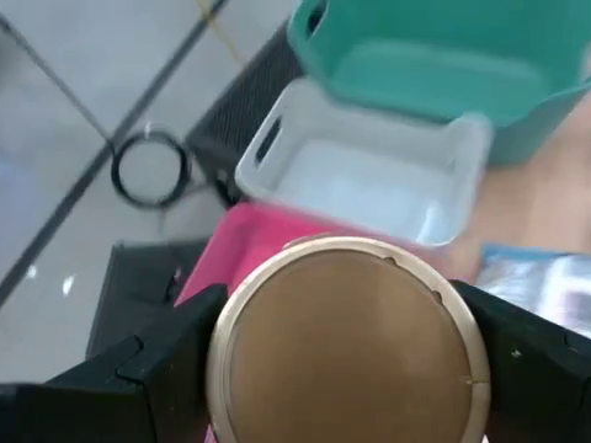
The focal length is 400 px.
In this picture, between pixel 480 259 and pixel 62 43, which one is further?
pixel 62 43

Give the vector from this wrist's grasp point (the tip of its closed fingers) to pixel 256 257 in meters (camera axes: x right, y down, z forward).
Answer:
(-0.049, 0.016, 0.289)

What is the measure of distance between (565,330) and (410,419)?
35 mm

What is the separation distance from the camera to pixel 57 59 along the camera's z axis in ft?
6.793

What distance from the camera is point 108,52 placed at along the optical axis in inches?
80.00

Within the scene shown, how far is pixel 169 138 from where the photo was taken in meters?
1.612

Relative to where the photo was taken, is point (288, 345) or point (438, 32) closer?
point (288, 345)

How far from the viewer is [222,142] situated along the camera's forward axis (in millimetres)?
810

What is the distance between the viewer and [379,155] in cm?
43.4

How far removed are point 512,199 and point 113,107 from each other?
1.831 meters

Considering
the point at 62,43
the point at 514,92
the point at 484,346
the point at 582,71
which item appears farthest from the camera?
the point at 62,43

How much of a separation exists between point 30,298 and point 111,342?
0.907m

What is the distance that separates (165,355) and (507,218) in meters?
0.387

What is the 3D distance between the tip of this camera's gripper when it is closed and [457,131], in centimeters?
30.6

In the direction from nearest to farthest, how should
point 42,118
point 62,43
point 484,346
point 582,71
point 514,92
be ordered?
point 484,346 < point 582,71 < point 514,92 < point 42,118 < point 62,43

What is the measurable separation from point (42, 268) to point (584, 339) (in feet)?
5.536

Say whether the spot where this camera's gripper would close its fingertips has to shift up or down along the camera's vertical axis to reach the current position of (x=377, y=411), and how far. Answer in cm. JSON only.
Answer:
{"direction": "down", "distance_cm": 2.0}

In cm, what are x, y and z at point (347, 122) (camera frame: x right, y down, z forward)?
(5.5, -10.4, 42.0)

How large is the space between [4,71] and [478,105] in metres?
2.484

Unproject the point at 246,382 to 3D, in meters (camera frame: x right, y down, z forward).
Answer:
(-0.010, 0.033, 0.082)

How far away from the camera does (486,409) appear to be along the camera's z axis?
0.264 ft

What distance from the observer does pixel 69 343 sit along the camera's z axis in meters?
1.276

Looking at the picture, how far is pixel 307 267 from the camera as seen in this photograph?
0.278 feet

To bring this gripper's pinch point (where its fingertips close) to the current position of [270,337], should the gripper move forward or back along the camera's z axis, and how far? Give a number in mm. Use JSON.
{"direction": "back", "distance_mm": 25}

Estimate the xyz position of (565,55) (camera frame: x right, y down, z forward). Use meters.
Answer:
(0.270, -0.166, 0.397)

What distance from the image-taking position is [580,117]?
1.387 feet

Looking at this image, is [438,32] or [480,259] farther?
[438,32]
